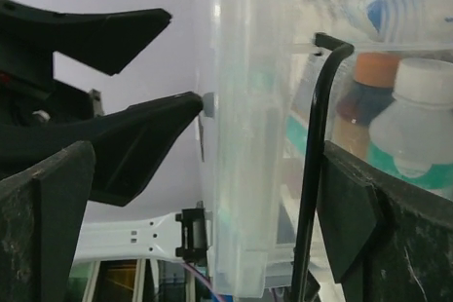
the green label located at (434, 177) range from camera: 19 cm
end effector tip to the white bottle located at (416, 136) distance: 11 cm
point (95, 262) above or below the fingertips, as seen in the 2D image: Below
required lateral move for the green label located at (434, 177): Right
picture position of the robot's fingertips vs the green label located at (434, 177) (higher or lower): Higher
